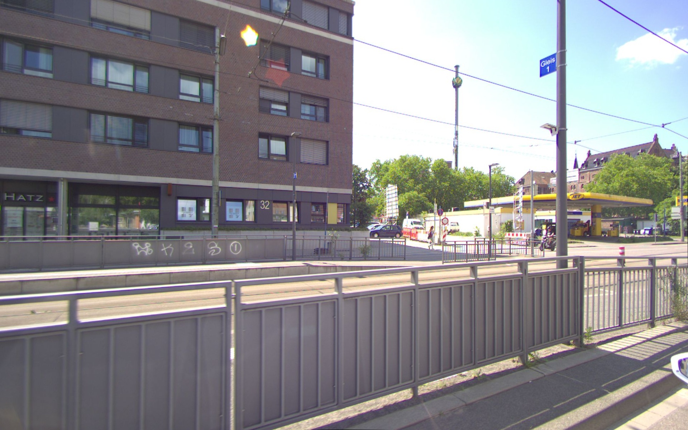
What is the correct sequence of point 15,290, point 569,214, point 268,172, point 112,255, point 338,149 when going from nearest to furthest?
point 15,290, point 112,255, point 268,172, point 338,149, point 569,214

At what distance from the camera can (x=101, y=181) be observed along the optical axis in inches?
797

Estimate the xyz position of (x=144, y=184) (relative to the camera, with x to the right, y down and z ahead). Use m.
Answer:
(-12.16, -1.93, 21.23)

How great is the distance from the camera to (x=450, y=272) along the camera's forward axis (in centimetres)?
1165

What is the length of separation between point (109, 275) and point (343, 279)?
5.92 metres

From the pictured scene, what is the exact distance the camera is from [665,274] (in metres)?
4.93

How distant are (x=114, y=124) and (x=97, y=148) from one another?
1.58 meters

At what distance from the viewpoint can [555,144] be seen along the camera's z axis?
13.0 feet

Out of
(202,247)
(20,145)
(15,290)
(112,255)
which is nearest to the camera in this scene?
(15,290)

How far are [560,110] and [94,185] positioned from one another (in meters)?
23.2

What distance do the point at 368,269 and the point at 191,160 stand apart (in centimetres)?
1394

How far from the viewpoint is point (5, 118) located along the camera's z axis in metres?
16.9

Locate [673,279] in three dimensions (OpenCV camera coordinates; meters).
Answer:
(4.82, 0.87, 5.19)

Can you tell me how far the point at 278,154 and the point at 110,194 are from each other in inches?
396

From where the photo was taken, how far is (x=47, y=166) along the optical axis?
57.2 feet

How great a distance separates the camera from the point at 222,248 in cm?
1223

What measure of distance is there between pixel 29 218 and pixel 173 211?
23.6 ft

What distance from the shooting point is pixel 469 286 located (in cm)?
887

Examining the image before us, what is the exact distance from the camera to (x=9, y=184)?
1841 cm

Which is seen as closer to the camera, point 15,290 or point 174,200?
point 15,290

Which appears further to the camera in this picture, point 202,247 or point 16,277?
point 202,247

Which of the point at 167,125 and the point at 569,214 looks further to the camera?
the point at 569,214

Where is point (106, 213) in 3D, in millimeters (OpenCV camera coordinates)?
(-13885, -254, 20426)
